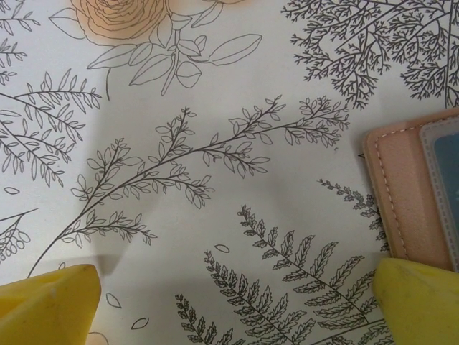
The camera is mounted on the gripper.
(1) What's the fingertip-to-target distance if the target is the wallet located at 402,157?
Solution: 69 millimeters
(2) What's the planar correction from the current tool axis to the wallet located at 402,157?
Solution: Right by 56 millimeters, up by 35 millimeters
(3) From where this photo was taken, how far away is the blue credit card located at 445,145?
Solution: 92 millimeters
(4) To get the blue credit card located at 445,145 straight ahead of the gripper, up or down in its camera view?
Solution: Up
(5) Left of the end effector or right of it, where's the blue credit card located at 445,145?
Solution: Right
